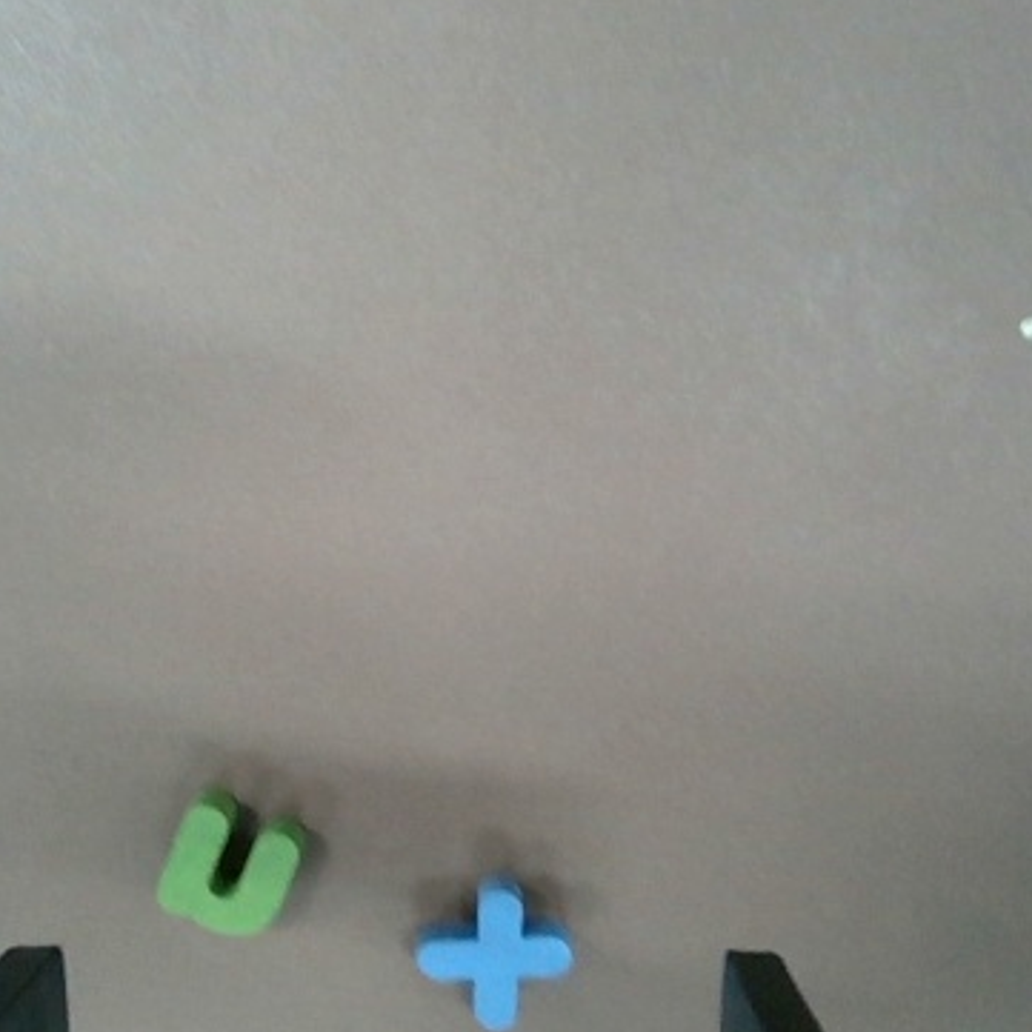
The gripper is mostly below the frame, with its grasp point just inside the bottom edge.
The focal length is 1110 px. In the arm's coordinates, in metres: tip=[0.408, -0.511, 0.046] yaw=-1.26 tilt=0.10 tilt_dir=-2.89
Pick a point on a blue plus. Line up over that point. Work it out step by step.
Blue plus: at (507, 947)
Going straight down, the gripper lands at: (413, 857)
Offset right in the picture ≈ 0.019 m
Offset up in the picture ≈ -0.016 m
Picture right, in the arm's axes = (cos(yaw), sin(yaw)) = (cos(-1.26), sin(-1.26)) = (0.306, -0.952)
Picture up, in the arm's axes = (-sin(yaw), cos(yaw)) = (0.952, 0.306)
Move = offset right × picture right + offset up × picture up = 0.019 × (0.306, -0.952) + (-0.016) × (0.952, 0.306) = (-0.009, -0.023) m
New position = tip + move = (0.408, -0.511) + (-0.009, -0.023) = (0.399, -0.534) m
Distance to move = √((-0.009)² + (-0.023)²) = 0.025 m
Lined up already (within 0.02 m)? 0.025 ≥ 0.02, so no
